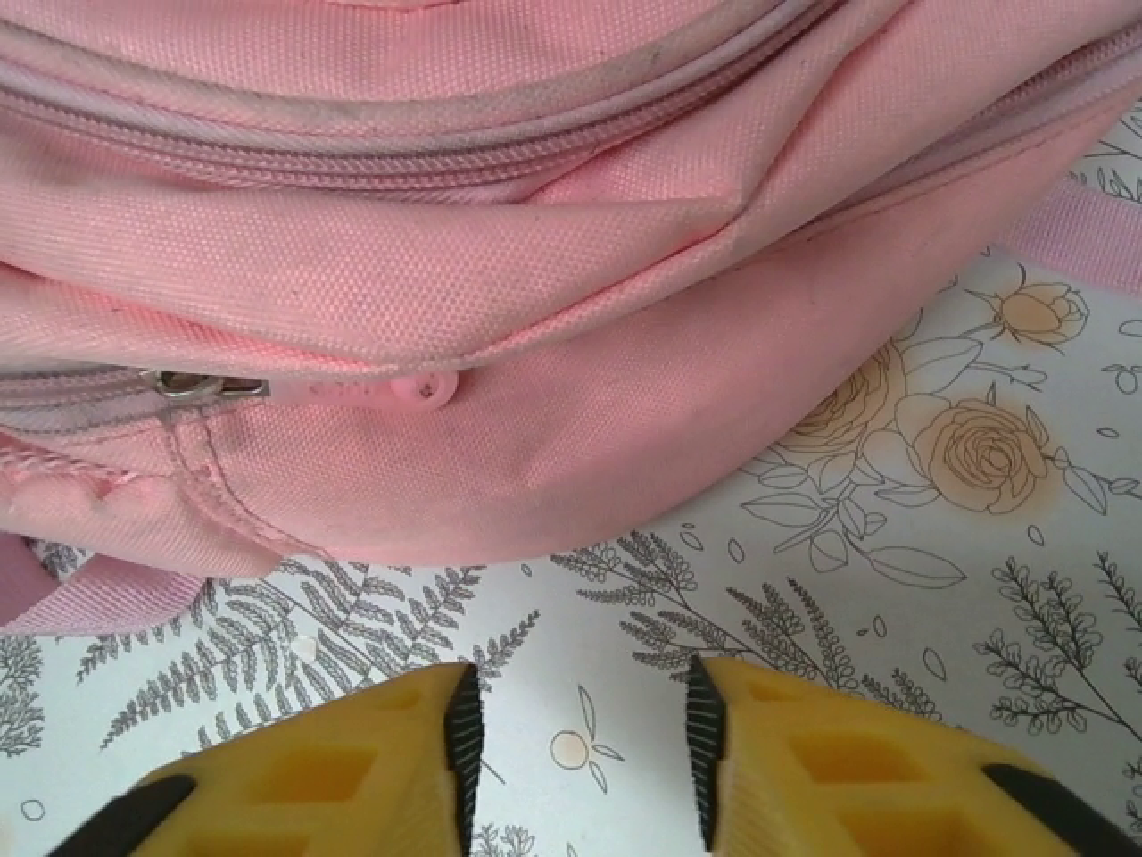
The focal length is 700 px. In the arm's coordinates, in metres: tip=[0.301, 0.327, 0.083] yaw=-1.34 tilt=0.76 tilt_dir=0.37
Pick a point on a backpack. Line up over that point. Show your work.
Backpack: pixel (379, 281)
Spot straight below the gripper: (621, 675)
Error right in the picture ≈ -0.022 m
Error up in the picture ≈ 0.050 m
Picture right, in the arm's axes = (cos(yaw), sin(yaw)) = (cos(-1.34), sin(-1.34)) = (0.229, -0.973)
Picture up, in the arm's axes = (-sin(yaw), cos(yaw)) = (0.973, 0.229)
Move = error right × picture right + error up × picture up = -0.022 × (0.229, -0.973) + 0.050 × (0.973, 0.229) = (0.044, 0.033) m
New position = tip + move = (0.301, 0.327) + (0.044, 0.033) = (0.345, 0.360) m
Length of the move = √(0.044² + 0.033²) = 0.055 m
Lined up before the move (within 0.02 m)? 0.055 ≥ 0.02, so no
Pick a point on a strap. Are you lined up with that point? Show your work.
Strap: pixel (1080, 232)
Spot straight below the gripper: (621, 675)
Error right in the picture ≈ 0.118 m
Error up in the picture ≈ 0.101 m
Picture right, in the arm's axes = (cos(yaw), sin(yaw)) = (cos(-1.34), sin(-1.34)) = (0.229, -0.973)
Picture up, in the arm's axes = (-sin(yaw), cos(yaw)) = (0.973, 0.229)
Move = error right × picture right + error up × picture up = 0.118 × (0.229, -0.973) + 0.101 × (0.973, 0.229) = (0.125, -0.092) m
New position = tip + move = (0.301, 0.327) + (0.125, -0.092) = (0.426, 0.235) m
Length of the move = √(0.125² + (-0.092)²) = 0.155 m
Lined up (within 0.02 m)? 0.155 ≥ 0.02, so no
